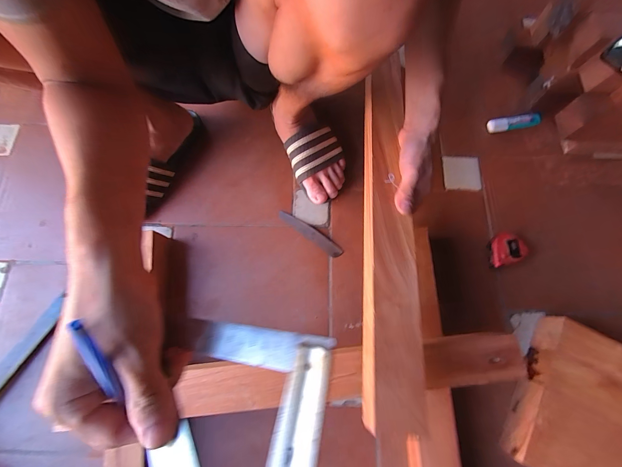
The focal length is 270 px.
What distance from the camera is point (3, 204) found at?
21.75 inches

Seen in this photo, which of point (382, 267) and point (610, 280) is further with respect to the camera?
point (610, 280)

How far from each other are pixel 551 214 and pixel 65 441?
95.0 centimetres

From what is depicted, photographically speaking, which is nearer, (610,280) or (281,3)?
(281,3)

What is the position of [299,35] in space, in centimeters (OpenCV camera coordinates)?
(-0.9, -15.3, 21.1)

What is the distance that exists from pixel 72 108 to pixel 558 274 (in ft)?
2.437

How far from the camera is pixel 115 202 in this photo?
0.233 meters

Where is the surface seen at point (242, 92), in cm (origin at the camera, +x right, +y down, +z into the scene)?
(-10.8, -22.3, 43.1)

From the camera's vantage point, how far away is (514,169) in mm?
554

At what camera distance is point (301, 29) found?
0.673ft

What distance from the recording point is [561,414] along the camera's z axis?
392 mm

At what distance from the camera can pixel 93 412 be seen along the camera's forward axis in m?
0.176

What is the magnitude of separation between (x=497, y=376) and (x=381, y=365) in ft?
0.617

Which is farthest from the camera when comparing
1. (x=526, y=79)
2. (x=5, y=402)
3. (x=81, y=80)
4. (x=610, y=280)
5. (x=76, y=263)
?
(x=526, y=79)

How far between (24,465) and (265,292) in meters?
0.447

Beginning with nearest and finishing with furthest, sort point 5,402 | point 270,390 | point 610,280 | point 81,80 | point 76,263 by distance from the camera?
point 76,263 → point 81,80 → point 270,390 → point 5,402 → point 610,280

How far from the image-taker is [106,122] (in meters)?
0.271

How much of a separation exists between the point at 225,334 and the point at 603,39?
0.682 m

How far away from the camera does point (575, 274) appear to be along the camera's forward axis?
498 mm

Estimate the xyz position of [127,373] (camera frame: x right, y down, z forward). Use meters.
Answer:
(-0.118, 0.089, 0.175)

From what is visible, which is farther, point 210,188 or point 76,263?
point 210,188

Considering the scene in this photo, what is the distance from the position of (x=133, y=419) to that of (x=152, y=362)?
0.034 m

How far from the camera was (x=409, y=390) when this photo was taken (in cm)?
28.5
